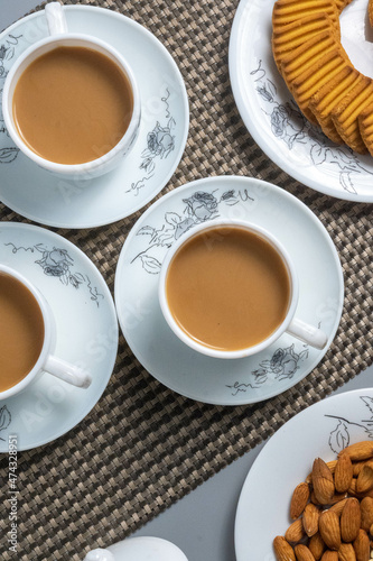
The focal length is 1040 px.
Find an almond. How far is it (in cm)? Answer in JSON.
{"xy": [323, 481], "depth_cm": 61.7}
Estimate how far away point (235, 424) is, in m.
0.64
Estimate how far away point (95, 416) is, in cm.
63.8
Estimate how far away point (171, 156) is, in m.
0.61
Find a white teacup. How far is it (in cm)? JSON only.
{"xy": [290, 311], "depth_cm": 57.7}
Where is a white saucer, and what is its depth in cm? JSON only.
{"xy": [156, 327], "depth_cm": 61.3}
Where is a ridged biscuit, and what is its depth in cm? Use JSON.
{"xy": [318, 79], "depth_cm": 61.5}
